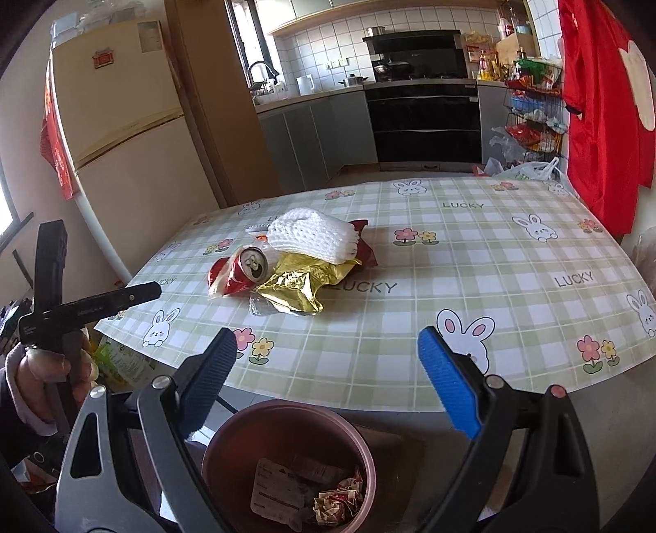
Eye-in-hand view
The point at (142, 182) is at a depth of 637mm.
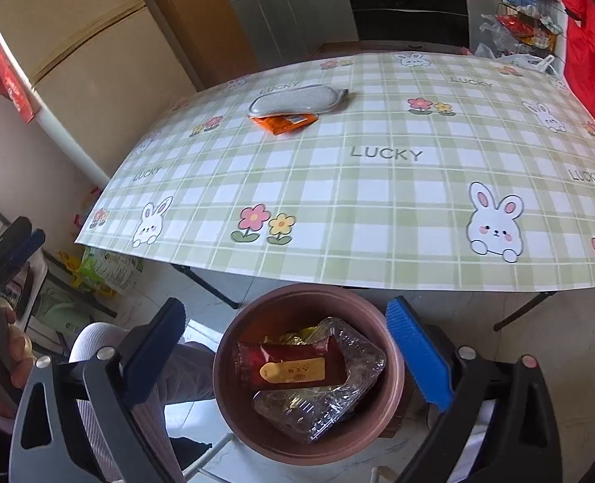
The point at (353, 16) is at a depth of 1348mm.
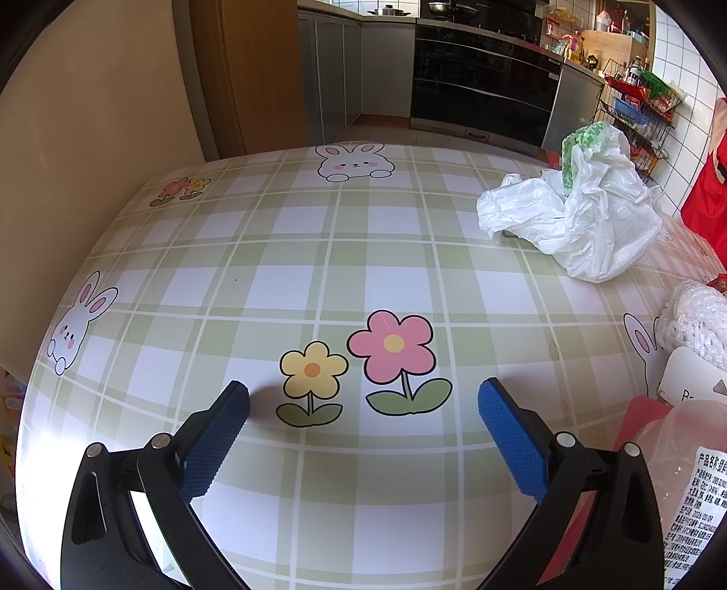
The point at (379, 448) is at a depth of 100mm.
